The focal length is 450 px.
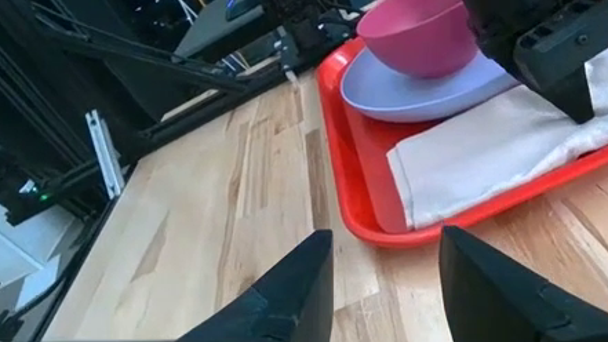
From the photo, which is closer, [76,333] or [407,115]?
[407,115]

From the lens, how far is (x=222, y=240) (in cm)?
45.1

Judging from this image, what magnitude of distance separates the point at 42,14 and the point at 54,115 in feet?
7.540

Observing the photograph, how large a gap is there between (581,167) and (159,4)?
375.5cm

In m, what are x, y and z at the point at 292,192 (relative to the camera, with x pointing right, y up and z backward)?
(-0.010, -0.021, -0.454)

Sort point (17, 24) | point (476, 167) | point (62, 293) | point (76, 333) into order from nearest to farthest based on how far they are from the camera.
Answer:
point (476, 167)
point (76, 333)
point (62, 293)
point (17, 24)

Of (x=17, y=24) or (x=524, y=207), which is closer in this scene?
(x=524, y=207)

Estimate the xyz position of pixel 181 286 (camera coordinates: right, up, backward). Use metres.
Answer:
(-0.113, -0.107, -0.426)

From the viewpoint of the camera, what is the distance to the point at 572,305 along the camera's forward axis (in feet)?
0.204

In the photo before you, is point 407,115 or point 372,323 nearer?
point 372,323

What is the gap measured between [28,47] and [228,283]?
536 millimetres

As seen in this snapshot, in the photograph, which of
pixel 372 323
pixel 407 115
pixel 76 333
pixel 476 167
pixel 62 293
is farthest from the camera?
pixel 62 293

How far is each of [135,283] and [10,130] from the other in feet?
8.889

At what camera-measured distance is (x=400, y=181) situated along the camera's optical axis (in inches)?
13.84

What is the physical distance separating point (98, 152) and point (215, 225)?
37.4 centimetres

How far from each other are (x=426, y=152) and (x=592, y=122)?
0.401ft

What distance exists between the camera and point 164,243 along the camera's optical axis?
509 millimetres

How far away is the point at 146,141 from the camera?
2.603ft

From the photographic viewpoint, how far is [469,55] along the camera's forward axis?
0.425 m

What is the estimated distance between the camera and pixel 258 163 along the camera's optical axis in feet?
1.806

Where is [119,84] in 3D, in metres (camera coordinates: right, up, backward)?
(-0.321, 0.151, -0.809)

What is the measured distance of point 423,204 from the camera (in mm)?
308

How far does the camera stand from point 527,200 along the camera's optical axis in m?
0.288
